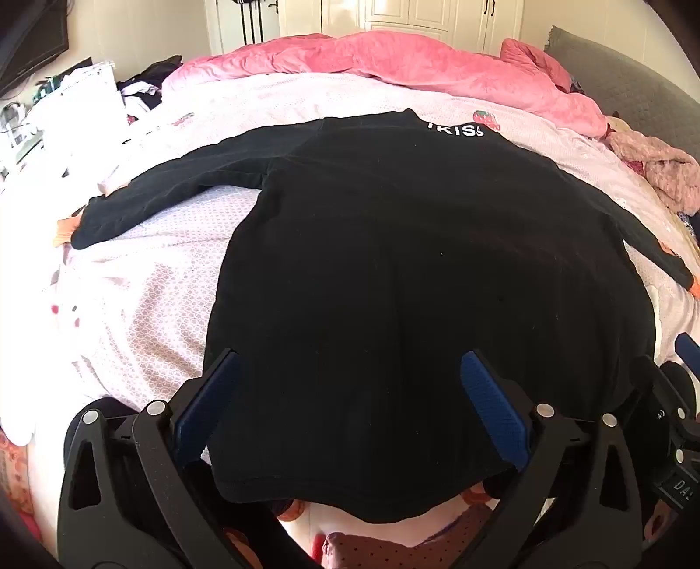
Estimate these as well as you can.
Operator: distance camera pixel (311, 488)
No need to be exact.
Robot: About 10 cm.
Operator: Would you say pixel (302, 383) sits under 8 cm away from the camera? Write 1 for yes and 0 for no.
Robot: 0
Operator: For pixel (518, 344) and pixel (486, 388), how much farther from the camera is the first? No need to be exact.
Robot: About 6 cm.
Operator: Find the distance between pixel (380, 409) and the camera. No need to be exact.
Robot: About 12 cm.
